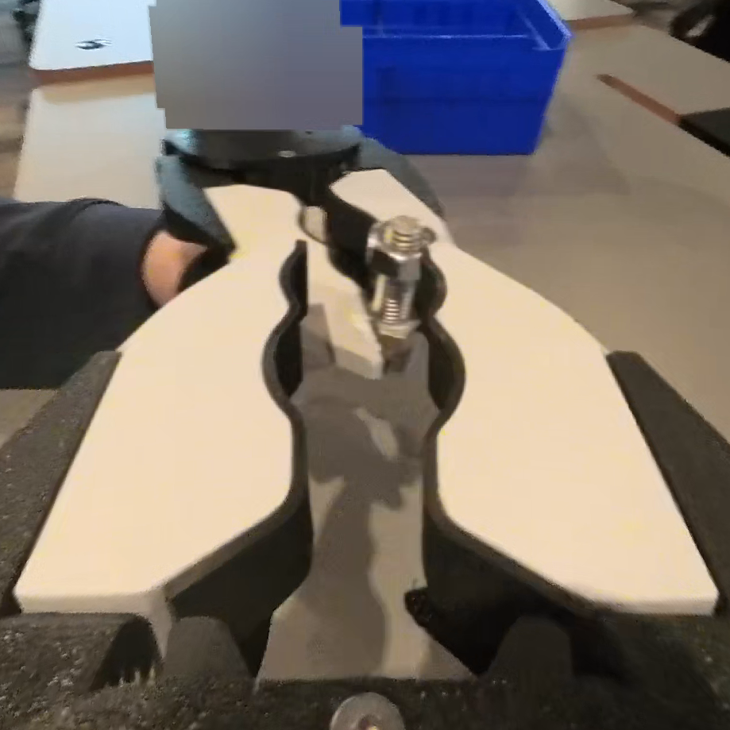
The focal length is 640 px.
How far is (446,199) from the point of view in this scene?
1.582ft

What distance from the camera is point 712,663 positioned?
0.06 meters

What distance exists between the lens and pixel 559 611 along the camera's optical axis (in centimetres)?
6.5

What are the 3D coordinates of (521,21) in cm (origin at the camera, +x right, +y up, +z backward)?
(15.1, 33.4, -58.0)

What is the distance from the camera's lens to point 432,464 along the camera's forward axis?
7.8 cm

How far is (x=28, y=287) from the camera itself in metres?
0.31

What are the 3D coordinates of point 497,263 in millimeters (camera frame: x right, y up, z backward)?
(90, 72, -425)

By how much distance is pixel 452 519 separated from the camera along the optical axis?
0.237 ft

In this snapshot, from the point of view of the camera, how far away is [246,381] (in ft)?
0.29

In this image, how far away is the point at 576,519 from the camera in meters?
0.07

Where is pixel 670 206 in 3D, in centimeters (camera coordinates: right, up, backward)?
(23.4, 12.5, -47.6)

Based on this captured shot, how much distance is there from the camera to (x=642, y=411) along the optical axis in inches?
3.32
